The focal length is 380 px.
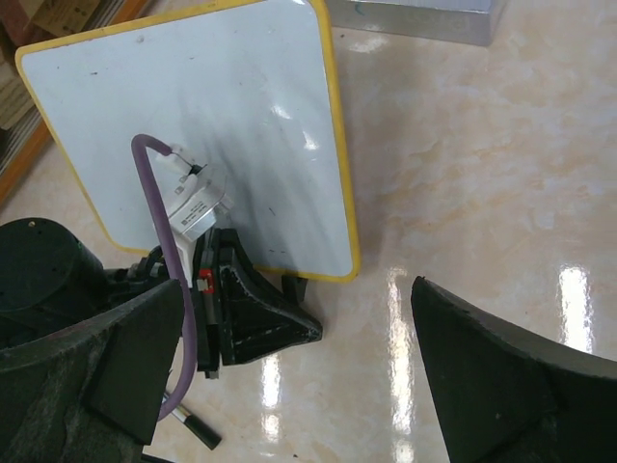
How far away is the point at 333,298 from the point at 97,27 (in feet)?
1.558

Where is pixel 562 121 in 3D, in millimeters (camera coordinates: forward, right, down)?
(277, 188, -84)

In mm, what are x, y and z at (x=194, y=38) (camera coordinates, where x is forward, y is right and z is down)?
(249, -76, -131)

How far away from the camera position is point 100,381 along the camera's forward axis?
0.085 meters

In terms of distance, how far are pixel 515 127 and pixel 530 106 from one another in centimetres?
1.9

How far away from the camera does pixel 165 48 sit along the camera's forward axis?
0.262 metres

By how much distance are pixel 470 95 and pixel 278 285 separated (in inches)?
8.98

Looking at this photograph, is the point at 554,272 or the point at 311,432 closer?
the point at 554,272

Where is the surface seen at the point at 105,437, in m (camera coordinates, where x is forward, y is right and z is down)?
(0.087, -0.048, 0.047)

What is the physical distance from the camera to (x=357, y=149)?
1.124ft

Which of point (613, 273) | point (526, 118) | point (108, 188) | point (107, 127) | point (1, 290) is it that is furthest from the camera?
point (108, 188)

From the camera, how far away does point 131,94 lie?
0.295 meters

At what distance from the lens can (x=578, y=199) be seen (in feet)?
0.879

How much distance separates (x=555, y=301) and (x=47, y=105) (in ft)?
1.459

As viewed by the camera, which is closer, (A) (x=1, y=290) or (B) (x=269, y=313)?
(A) (x=1, y=290)

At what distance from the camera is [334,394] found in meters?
0.331

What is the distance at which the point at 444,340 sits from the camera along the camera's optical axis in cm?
11.1

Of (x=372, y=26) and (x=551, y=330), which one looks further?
(x=372, y=26)

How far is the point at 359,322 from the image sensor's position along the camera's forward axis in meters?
0.327

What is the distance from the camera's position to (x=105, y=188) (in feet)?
1.204

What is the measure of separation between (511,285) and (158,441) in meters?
0.388

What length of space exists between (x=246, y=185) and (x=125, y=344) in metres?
0.221

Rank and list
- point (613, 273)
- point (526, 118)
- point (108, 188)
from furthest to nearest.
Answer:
point (108, 188)
point (526, 118)
point (613, 273)
